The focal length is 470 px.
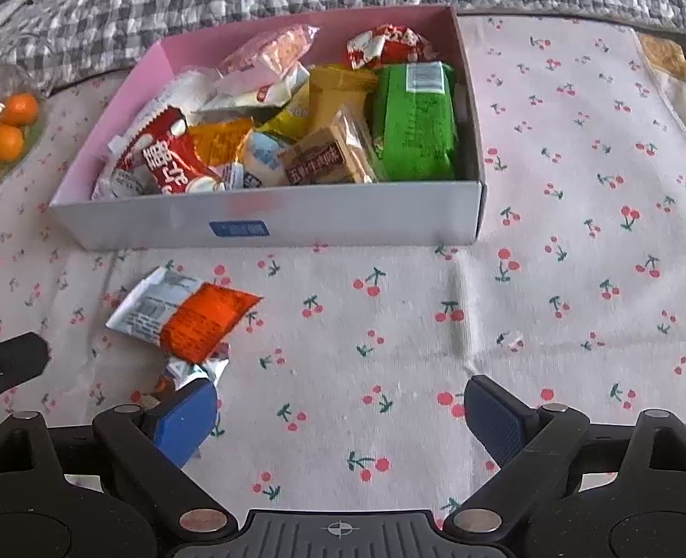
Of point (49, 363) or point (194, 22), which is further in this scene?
point (194, 22)

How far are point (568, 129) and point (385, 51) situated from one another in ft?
0.46

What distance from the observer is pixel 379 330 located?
0.713 feet

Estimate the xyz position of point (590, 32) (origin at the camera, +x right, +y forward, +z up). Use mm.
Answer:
(209, 315, 207)

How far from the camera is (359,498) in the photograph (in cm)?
17.6

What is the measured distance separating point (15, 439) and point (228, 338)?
155 mm

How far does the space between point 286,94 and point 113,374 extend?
20.1 centimetres

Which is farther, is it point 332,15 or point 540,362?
point 332,15

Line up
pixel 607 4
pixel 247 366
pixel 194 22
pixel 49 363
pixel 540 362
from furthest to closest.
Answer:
pixel 194 22, pixel 607 4, pixel 49 363, pixel 247 366, pixel 540 362

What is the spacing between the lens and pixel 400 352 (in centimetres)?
21.0

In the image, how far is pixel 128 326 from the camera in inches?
8.70

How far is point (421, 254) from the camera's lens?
23.6 cm

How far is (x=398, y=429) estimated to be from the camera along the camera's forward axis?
0.626ft

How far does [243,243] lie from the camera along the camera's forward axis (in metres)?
0.25

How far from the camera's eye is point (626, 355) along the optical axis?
0.618 feet

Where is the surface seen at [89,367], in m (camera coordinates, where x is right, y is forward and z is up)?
(-0.143, 0.233, -0.050)

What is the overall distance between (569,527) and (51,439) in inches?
3.55

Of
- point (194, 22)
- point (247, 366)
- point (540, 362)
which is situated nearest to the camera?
point (540, 362)

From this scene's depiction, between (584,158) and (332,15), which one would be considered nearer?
(584,158)

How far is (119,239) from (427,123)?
192 millimetres

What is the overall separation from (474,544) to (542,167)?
0.25 meters

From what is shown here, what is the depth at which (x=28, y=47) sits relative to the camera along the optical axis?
38.8cm

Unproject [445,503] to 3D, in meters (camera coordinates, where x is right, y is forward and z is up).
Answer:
(0.041, 0.170, -0.090)
